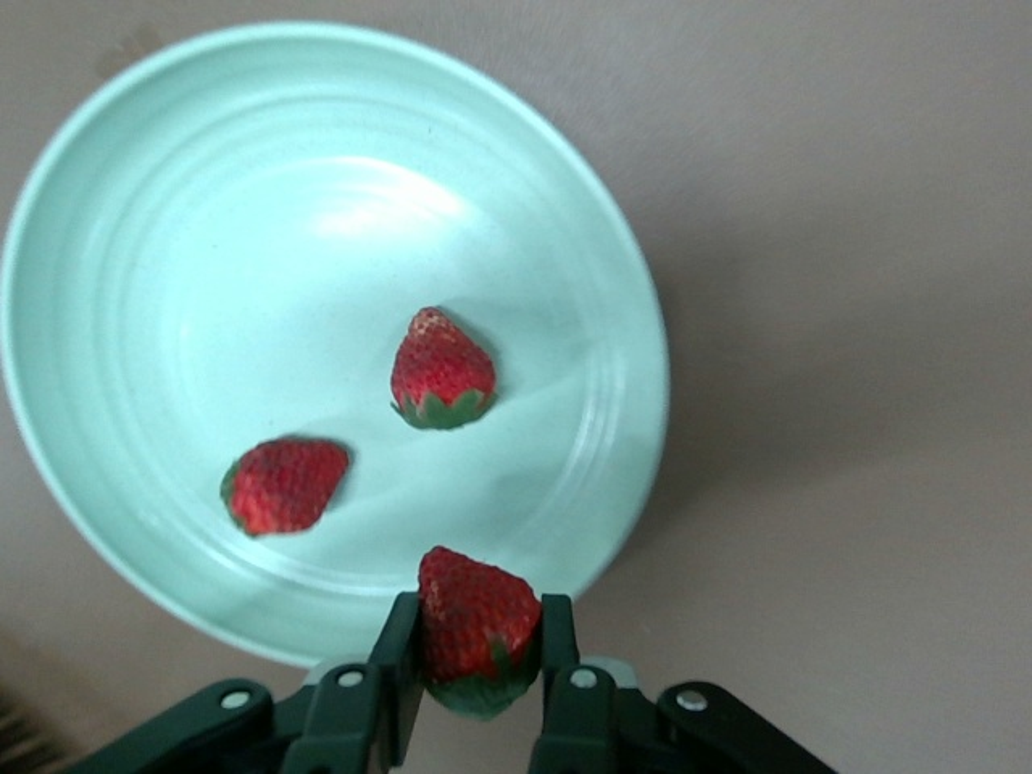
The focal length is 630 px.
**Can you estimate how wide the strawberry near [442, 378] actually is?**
approx. 3.1 cm

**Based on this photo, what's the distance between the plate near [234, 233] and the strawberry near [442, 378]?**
approx. 8.2 cm

